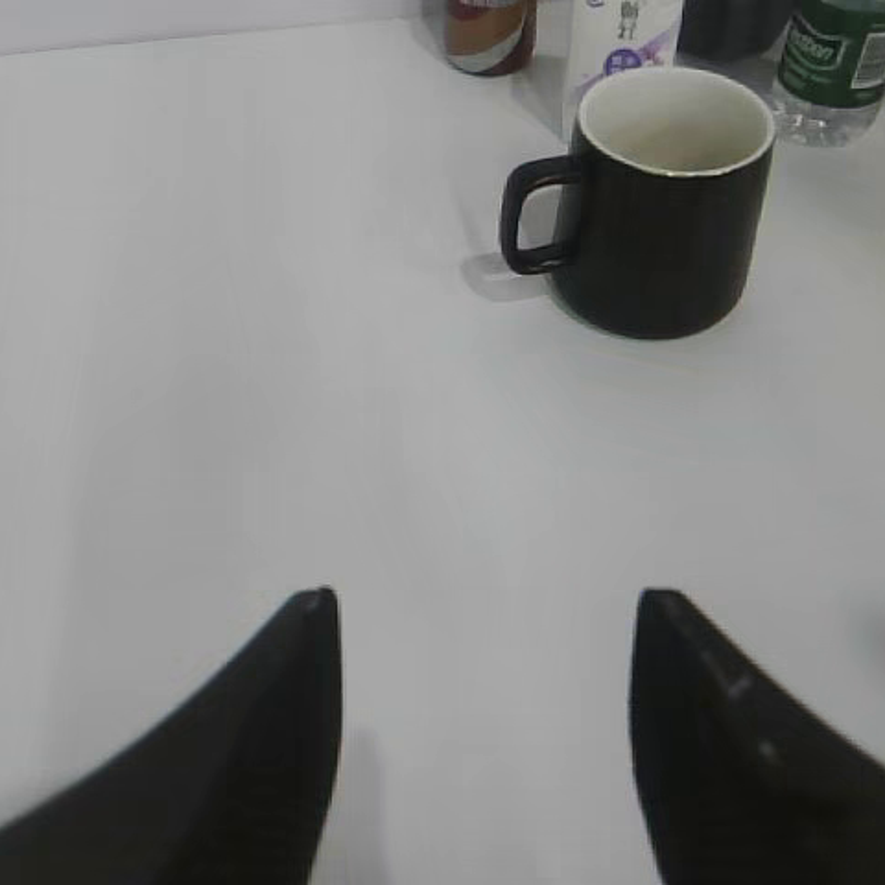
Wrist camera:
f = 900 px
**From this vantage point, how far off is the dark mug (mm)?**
approx. 364 millimetres

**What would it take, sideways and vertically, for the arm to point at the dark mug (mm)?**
right by 85 millimetres, then up by 17 millimetres

